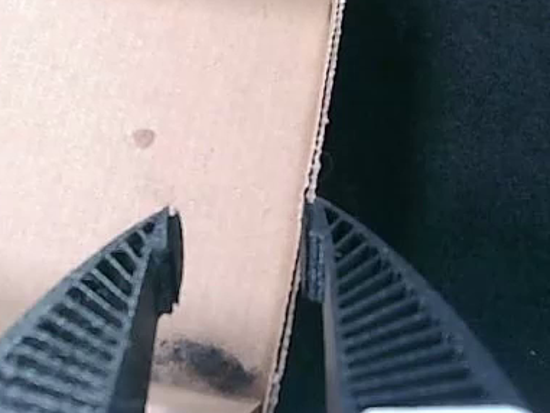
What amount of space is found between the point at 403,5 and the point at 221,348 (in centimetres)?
12.5

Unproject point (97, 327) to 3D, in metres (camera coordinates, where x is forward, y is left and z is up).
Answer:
(0.100, 0.027, -0.018)

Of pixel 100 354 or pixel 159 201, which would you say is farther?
pixel 159 201

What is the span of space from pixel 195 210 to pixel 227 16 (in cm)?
6.8

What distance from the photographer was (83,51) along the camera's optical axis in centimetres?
21.3

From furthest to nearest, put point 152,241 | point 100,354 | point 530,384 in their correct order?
point 530,384 > point 152,241 > point 100,354

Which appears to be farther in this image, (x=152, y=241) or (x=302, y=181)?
(x=302, y=181)

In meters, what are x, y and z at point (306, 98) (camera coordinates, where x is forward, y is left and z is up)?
(0.205, -0.010, 0.034)

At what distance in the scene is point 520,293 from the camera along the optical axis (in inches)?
7.35

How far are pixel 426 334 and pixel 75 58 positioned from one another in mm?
159

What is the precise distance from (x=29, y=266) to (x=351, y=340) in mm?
124

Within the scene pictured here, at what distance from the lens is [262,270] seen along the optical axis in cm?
19.0

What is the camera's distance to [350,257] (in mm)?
115

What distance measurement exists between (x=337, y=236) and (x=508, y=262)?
0.279ft

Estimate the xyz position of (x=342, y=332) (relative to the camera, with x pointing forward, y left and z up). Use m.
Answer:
(0.101, -0.010, -0.019)

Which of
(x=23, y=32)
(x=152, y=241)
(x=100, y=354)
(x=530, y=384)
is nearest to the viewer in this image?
(x=100, y=354)

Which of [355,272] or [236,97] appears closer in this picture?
[355,272]

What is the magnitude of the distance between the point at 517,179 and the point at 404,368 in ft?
0.385

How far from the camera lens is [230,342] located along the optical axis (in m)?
0.185

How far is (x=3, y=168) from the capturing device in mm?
202

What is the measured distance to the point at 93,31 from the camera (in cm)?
21.5

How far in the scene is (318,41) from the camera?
21.0 centimetres

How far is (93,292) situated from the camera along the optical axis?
109 millimetres
